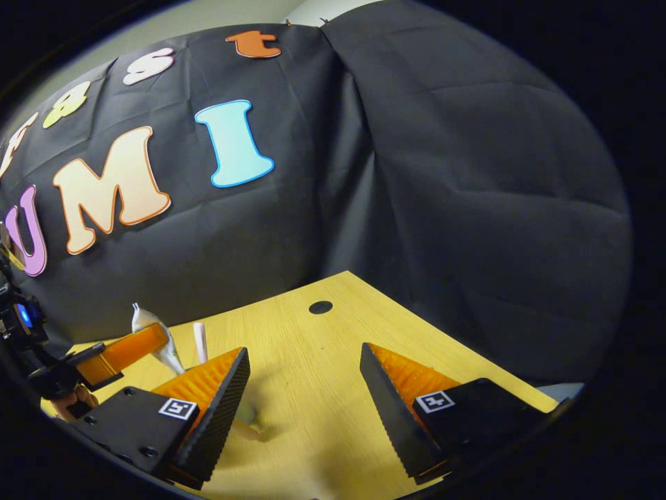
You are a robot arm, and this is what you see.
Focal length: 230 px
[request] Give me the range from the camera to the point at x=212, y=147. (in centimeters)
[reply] 46.5 cm
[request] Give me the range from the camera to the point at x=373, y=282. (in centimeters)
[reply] 76.4 cm
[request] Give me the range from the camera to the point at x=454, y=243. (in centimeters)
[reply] 58.6 cm
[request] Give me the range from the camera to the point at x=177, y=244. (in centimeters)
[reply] 44.9 cm
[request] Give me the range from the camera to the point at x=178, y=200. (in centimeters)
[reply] 44.1 cm
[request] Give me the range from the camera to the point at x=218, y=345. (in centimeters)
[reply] 36.9 cm
